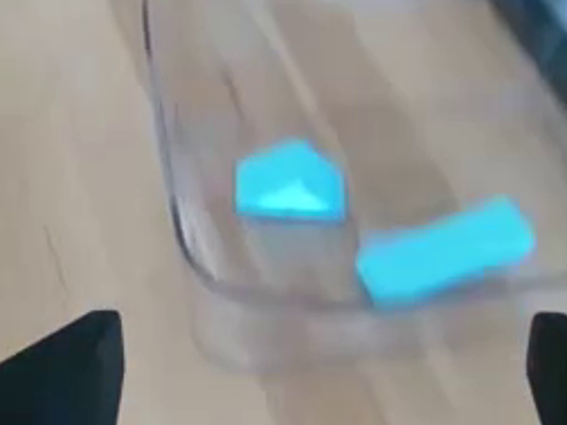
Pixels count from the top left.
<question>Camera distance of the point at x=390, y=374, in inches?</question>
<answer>13.8in</answer>
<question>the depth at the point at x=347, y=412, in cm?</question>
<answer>33.7cm</answer>
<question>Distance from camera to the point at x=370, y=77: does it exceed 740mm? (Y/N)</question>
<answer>N</answer>
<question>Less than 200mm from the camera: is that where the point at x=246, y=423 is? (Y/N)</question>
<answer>N</answer>
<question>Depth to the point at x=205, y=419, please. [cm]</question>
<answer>32.5cm</answer>
